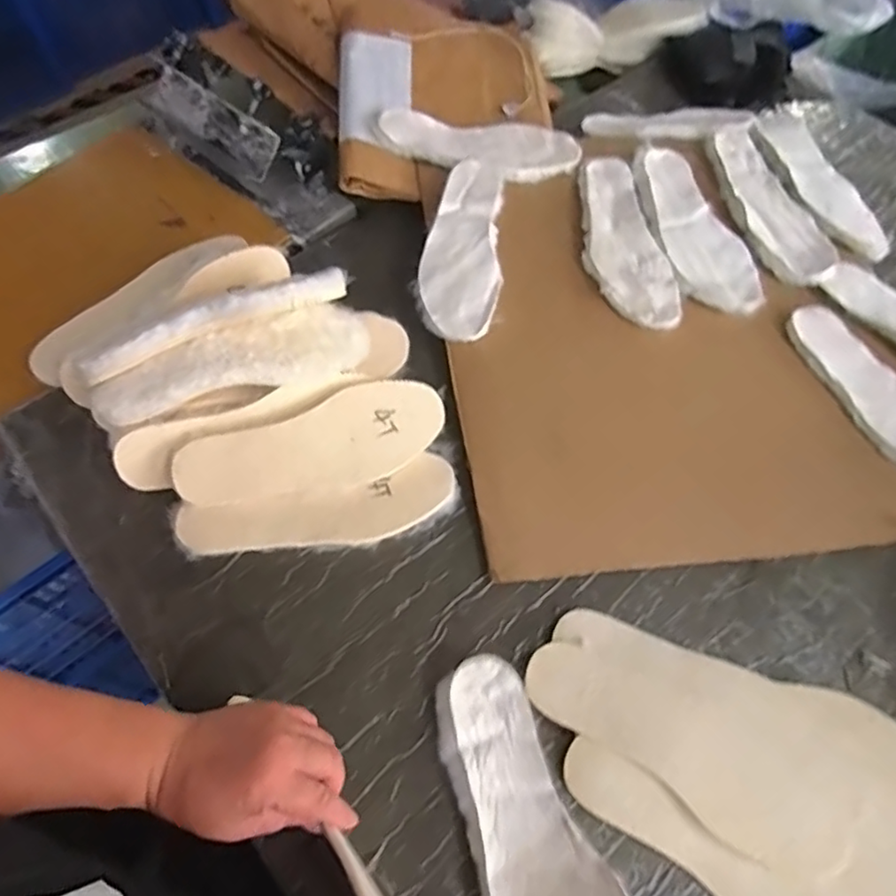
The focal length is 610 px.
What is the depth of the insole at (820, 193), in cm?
82.4
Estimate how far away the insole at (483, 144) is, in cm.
80.7
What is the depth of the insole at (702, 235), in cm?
76.8
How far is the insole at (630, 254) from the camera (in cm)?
74.7
